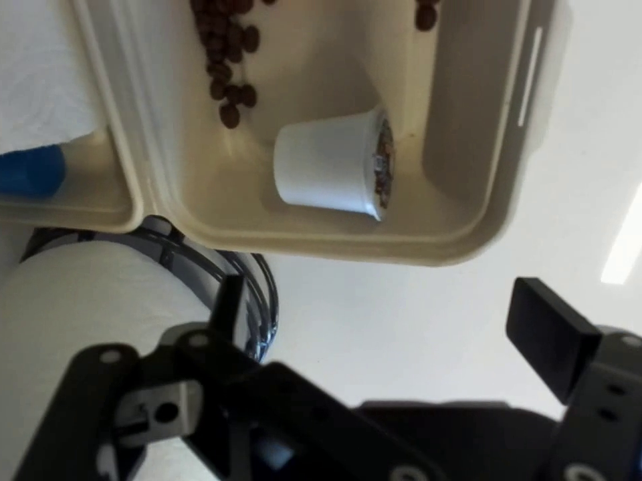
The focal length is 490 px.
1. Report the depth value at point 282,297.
0.305 m
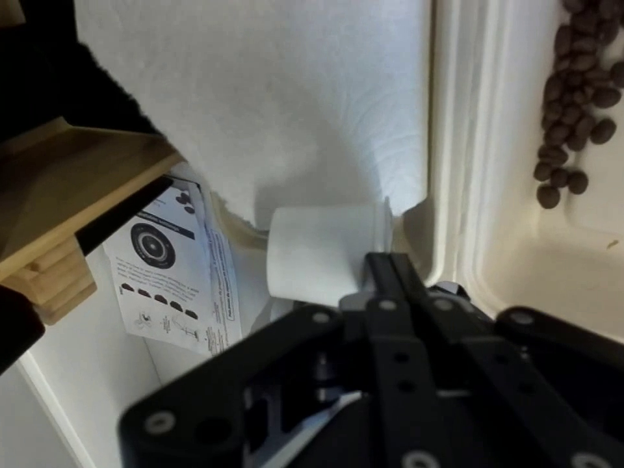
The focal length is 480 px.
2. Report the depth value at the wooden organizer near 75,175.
0.266 m
